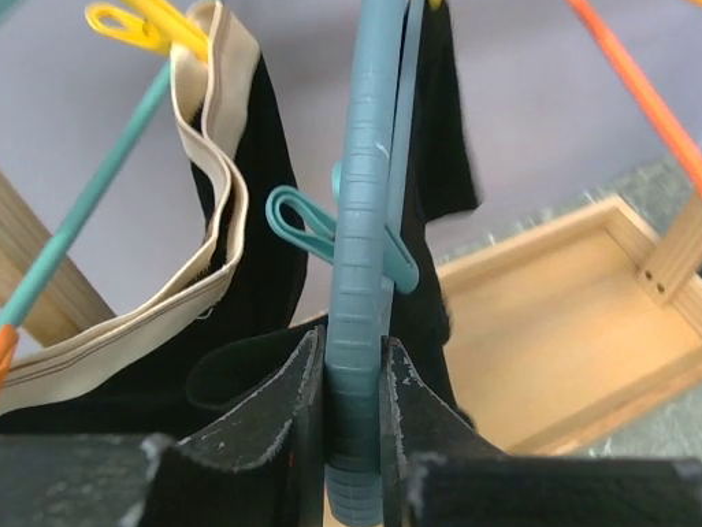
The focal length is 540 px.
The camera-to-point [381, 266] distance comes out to 5.1 inches.
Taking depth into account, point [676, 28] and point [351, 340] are 25.1 inches apart.
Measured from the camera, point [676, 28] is 22.5 inches away.
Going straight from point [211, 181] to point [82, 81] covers 5.6 inches.
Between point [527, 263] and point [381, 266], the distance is 22.3 inches.
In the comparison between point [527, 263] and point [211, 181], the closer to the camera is point [211, 181].
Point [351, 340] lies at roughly 4.8 inches from the camera.
